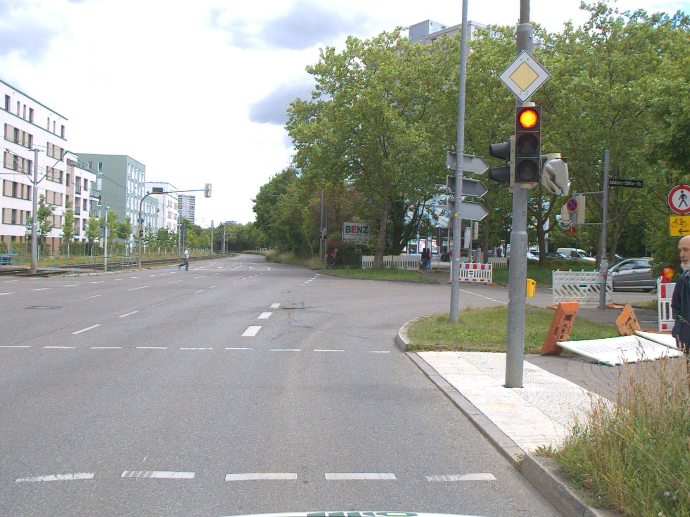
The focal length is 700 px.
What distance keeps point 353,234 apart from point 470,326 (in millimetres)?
42443

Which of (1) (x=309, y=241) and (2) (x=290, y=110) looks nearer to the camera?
(2) (x=290, y=110)

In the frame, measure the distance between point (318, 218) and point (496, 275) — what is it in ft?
84.0

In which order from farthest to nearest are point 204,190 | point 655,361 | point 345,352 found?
point 204,190, point 345,352, point 655,361

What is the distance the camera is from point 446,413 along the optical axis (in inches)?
269

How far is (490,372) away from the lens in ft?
29.5

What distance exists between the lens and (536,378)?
8.52 meters

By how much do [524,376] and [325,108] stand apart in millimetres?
36848

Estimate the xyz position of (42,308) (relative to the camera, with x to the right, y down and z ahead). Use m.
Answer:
(-7.75, 1.23, 17.60)

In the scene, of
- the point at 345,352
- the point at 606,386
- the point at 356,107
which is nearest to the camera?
the point at 606,386

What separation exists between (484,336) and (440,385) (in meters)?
3.99

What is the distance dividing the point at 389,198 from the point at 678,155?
128ft

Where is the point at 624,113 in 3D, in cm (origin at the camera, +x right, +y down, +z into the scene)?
(1355, -672, 3413)

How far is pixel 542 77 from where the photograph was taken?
782 cm

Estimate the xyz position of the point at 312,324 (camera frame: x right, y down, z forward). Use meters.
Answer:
(-0.70, 1.33, 14.77)

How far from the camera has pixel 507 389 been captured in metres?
7.73

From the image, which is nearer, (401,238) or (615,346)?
(615,346)

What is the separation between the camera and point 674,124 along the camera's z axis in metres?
16.2

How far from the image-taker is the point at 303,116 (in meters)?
43.6

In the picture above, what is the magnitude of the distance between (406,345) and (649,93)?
1326 cm

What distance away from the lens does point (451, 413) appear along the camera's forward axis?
6.83 m

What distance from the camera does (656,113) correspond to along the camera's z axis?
64.0 feet

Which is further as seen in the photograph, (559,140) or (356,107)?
(356,107)
